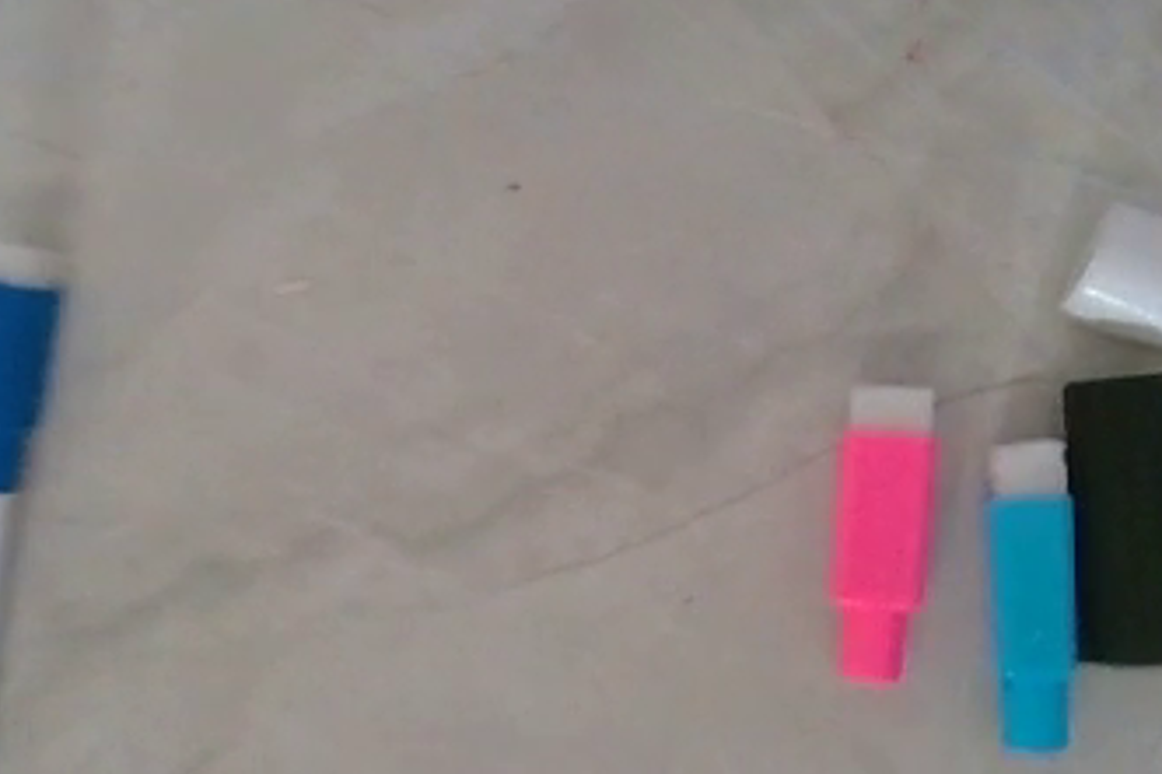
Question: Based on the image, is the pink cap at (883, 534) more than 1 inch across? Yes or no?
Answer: No.

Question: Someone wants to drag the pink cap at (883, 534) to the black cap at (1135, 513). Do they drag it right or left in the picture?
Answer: right

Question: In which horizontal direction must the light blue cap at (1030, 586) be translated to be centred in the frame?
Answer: left

